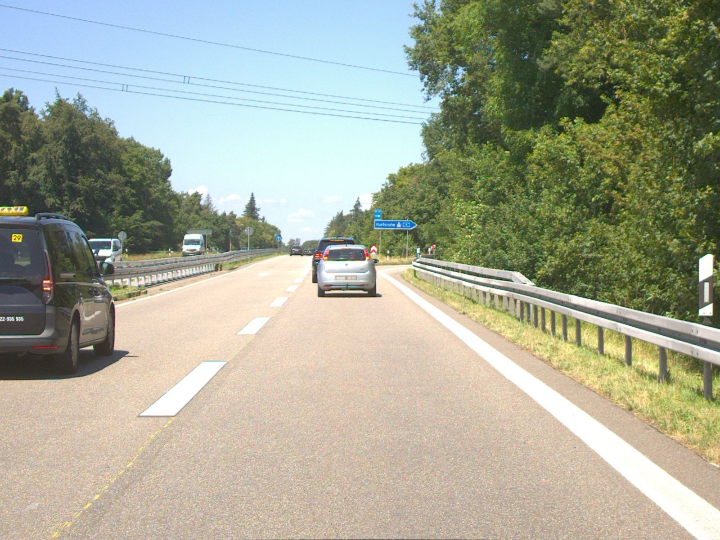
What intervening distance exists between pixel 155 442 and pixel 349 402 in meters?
3.63

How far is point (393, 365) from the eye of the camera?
20.4 meters

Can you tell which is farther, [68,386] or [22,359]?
[68,386]

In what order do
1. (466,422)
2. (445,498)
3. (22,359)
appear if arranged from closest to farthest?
1. (445,498)
2. (466,422)
3. (22,359)

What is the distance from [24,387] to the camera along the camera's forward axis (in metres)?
17.2

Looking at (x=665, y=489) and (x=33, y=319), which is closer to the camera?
(x=665, y=489)

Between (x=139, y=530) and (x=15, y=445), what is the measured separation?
154 inches

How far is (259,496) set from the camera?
956 centimetres

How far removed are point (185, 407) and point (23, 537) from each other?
6.75 metres

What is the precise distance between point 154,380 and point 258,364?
2.72 meters

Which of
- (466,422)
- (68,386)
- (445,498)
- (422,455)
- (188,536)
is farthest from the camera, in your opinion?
(68,386)

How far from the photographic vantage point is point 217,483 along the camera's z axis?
10185mm

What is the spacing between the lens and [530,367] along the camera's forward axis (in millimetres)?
20181

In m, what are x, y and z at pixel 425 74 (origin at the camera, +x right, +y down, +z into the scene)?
(2.90, -8.52, 67.64)

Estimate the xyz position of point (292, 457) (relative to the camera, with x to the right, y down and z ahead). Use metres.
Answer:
(-0.50, 1.36, 11.28)

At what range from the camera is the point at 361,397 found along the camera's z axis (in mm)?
16067

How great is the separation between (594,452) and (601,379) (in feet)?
21.1

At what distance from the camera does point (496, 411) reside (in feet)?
47.8

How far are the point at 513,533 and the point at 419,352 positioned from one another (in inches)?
581

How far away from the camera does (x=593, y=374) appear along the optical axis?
18843 millimetres

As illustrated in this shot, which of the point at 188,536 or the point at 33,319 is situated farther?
the point at 33,319

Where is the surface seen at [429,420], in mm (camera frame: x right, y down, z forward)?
(632, 1346, 13884)

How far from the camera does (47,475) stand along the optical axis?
1039 cm
